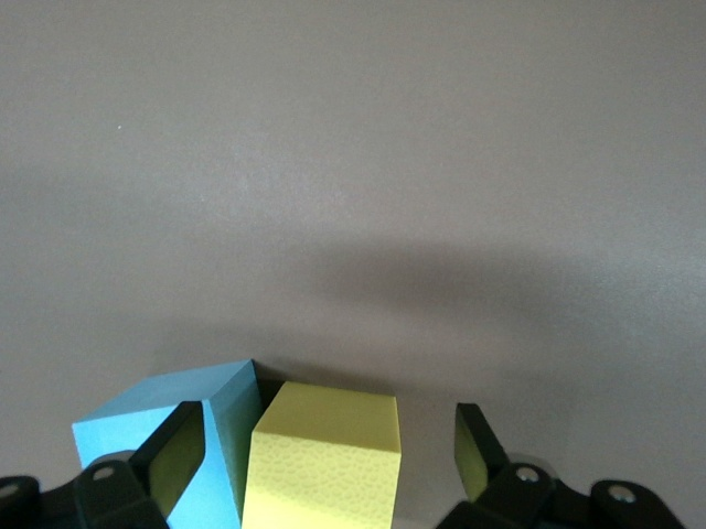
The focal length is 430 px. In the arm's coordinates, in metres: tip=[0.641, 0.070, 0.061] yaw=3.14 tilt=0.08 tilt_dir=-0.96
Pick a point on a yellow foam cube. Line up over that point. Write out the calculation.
Yellow foam cube: at (324, 446)
Spot straight below the gripper: (342, 381)
Gap right in the picture ~ -0.003 m
Gap up in the picture ~ -0.009 m
Picture right, in the arm's axes = (cos(yaw), sin(yaw)) = (cos(3.14), sin(3.14)) = (-1.000, 0.002)
Picture up, in the arm's axes = (-sin(yaw), cos(yaw)) = (-0.002, -1.000)
Move = gap right * picture right + gap up * picture up = -0.003 * (-1.000, 0.002) + (-0.009) * (-0.002, -1.000) = (0.003, 0.009) m
New position = tip + move = (0.641, 0.070) + (0.003, 0.009) = (0.644, 0.079) m
Length of the move = sqrt(0.003**2 + 0.009**2) = 0.009 m
Lined up before moving (within 0.02 m)? 0.009 < 0.02, so yes
